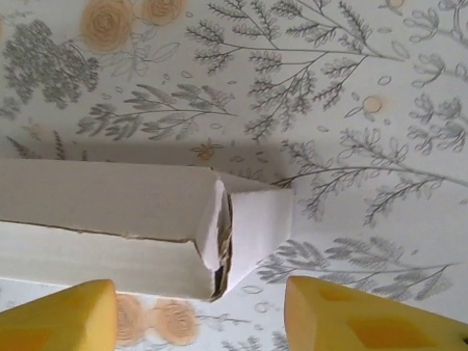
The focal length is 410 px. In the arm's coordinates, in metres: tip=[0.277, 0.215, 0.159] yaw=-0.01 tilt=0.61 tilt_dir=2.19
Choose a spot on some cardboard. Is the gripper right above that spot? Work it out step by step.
Cardboard: at (159, 230)
Spot straight below the gripper: (224, 279)
Gap right in the picture ≈ -0.013 m
Gap up in the picture ≈ 0.015 m
Picture right, in the arm's axes = (cos(yaw), sin(yaw)) = (cos(-0.01), sin(-0.01)) = (1.000, -0.010)
Picture up, in the arm's axes = (-sin(yaw), cos(yaw)) = (0.010, 1.000)
Move = gap right × picture right + gap up × picture up = -0.013 × (1.000, -0.010) + 0.015 × (0.010, 1.000) = (-0.013, 0.015) m
New position = tip + move = (0.277, 0.215) + (-0.013, 0.015) = (0.264, 0.230) m
Length of the move = √((-0.013)² + 0.015²) = 0.01985 m
Lined up (within 0.02 m)? 0.01985 < 0.02, so yes
